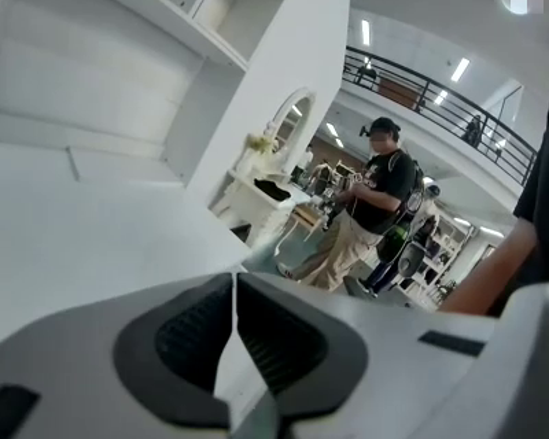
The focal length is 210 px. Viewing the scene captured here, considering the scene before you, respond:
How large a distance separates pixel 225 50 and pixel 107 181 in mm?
536

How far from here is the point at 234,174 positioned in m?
1.346

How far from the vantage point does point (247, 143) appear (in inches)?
52.02

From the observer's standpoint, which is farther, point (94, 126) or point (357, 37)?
point (357, 37)

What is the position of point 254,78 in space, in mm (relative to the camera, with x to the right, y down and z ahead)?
(-84, -767, 967)

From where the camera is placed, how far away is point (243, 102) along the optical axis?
1029 mm

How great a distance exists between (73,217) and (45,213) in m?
0.061

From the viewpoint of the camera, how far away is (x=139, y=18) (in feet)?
1.155

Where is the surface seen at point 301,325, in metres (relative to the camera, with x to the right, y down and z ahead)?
(0.011, 0.040, 0.079)

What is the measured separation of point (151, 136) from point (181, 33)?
43.1 cm

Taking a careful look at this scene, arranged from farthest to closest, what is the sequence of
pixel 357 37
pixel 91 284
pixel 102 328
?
pixel 357 37 > pixel 91 284 > pixel 102 328

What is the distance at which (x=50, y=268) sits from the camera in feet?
0.742

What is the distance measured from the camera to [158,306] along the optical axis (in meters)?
0.072

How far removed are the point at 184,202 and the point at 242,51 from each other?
1.916 ft

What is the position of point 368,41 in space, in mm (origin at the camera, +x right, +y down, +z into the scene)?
(2513, -4068, 3788)

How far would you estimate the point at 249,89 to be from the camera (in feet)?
3.251

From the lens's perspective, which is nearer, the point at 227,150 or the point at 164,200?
the point at 164,200

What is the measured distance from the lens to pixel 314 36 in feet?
3.723

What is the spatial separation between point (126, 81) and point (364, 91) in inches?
170.14

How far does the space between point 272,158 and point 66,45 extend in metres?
1.608

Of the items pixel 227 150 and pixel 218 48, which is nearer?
pixel 218 48

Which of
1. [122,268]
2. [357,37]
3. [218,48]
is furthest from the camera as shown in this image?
[357,37]

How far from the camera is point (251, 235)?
1.378 meters
